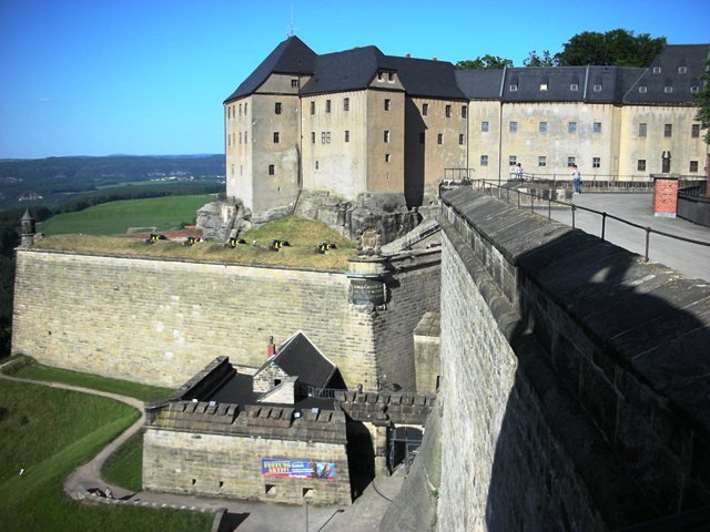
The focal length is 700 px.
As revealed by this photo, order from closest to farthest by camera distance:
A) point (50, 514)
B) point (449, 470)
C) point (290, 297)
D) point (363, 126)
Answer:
point (449, 470) < point (50, 514) < point (290, 297) < point (363, 126)

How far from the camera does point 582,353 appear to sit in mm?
3588

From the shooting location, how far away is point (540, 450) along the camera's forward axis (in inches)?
165

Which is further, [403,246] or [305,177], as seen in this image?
[305,177]

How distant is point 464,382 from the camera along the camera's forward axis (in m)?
9.07

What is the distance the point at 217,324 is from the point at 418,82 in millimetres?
25275

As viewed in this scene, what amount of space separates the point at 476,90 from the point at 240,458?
114 ft

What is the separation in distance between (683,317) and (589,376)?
67 cm

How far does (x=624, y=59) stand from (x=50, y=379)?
55.1 meters

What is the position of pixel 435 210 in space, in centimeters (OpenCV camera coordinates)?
(507, -353, 4416)

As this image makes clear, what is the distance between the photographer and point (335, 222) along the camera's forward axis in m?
43.6

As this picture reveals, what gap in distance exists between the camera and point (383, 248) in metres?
33.1

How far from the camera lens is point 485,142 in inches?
1925

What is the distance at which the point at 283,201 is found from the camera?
4778 cm

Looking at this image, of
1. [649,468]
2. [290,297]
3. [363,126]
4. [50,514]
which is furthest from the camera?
[363,126]

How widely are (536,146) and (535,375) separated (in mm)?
46178

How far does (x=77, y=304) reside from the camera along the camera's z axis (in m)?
32.5

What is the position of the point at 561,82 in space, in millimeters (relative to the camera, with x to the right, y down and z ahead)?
(14234, -12632, 48219)

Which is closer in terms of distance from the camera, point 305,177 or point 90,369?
point 90,369

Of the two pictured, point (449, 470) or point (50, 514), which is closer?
point (449, 470)

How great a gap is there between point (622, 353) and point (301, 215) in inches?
1741

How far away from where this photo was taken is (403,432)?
22.8 m

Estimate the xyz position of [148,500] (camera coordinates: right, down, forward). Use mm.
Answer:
(-6504, 7376, 22031)
